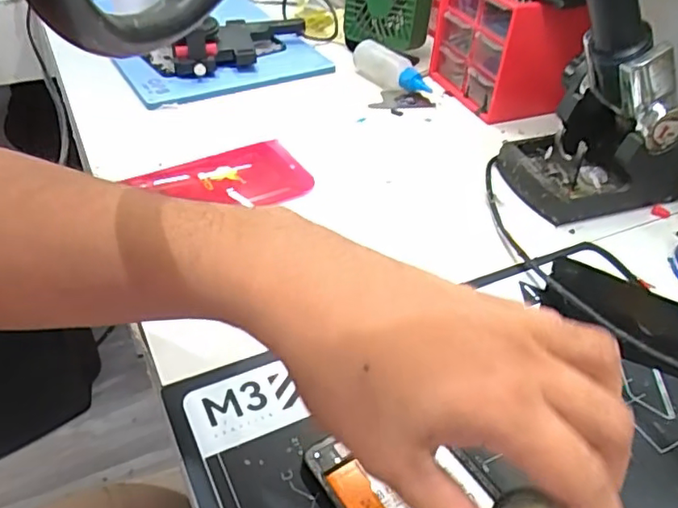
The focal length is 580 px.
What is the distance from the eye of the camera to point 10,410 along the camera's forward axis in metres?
1.117

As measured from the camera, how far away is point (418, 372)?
200mm

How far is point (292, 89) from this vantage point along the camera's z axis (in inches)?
25.96

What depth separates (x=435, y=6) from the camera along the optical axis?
2.229 ft

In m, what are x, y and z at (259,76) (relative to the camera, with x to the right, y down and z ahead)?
(-0.088, -0.196, 0.641)

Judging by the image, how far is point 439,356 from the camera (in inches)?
7.97

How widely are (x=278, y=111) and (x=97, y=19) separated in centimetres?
50.6

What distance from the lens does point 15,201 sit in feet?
0.811

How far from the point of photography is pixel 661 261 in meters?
0.451

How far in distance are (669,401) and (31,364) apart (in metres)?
1.111

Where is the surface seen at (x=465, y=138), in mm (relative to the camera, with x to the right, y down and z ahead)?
(130, -119, 600)

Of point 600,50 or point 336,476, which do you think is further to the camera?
point 600,50

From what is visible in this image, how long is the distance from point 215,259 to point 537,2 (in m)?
0.438

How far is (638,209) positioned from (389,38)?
1.140 ft

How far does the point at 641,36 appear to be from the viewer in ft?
1.356

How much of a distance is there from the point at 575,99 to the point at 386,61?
219mm

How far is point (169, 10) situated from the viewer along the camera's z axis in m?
0.268

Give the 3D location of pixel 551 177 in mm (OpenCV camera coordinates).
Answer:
(186, -67, 509)

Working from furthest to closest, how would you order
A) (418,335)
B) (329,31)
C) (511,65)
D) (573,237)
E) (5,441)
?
(5,441), (329,31), (511,65), (573,237), (418,335)

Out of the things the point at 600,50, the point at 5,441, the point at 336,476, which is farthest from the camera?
the point at 5,441

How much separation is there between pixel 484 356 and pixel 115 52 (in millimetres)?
182

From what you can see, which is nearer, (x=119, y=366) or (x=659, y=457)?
(x=659, y=457)

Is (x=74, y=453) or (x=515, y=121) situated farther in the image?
(x=74, y=453)
